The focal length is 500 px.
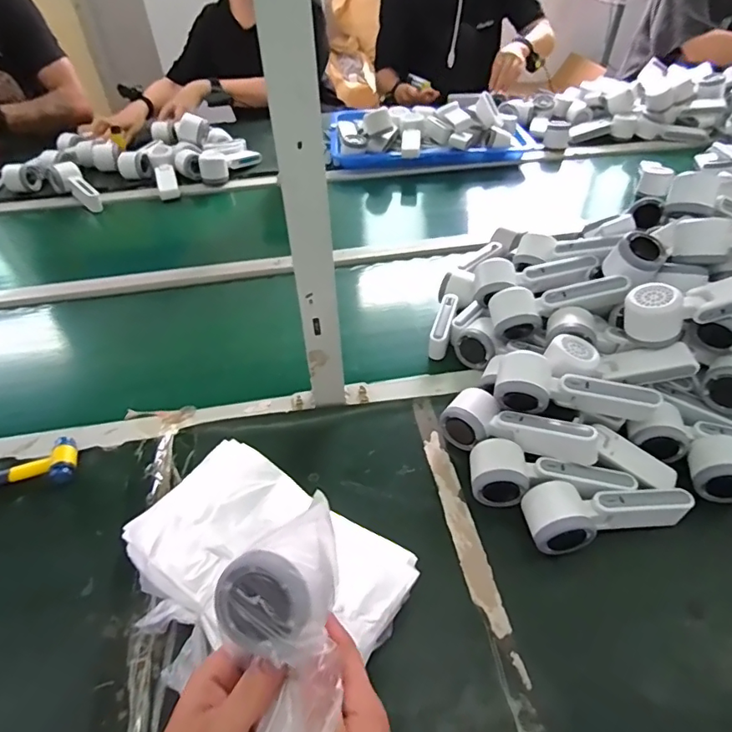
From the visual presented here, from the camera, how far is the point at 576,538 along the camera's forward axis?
0.484m

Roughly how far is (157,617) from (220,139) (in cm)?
109.2

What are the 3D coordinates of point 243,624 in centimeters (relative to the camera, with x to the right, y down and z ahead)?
(-7.1, 14.9, 29.0)

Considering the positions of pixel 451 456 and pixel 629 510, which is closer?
pixel 629 510

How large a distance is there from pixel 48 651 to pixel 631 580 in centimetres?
55.1

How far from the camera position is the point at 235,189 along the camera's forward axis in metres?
1.142

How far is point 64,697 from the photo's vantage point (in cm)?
44.7

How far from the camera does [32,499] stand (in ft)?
1.850

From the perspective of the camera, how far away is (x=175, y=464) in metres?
0.583

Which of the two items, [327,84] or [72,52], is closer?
[327,84]

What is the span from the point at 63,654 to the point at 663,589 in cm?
56.3

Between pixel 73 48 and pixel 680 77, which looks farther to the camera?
pixel 73 48

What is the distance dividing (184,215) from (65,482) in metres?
0.754

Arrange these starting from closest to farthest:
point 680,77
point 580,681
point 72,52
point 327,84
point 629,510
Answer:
point 580,681 → point 629,510 → point 680,77 → point 327,84 → point 72,52

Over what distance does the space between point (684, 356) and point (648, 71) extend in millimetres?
1178

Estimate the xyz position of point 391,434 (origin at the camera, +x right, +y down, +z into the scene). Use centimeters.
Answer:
(3.1, 8.3, 60.7)

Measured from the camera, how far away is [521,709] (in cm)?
41.1

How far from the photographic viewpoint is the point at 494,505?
1.766 ft

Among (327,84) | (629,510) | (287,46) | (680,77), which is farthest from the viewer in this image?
(327,84)

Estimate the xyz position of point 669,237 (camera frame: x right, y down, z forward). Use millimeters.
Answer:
(391, -165, 647)

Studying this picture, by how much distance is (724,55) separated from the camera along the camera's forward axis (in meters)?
1.451

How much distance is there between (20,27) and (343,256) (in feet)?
3.717

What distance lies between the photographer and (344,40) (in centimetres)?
241.5
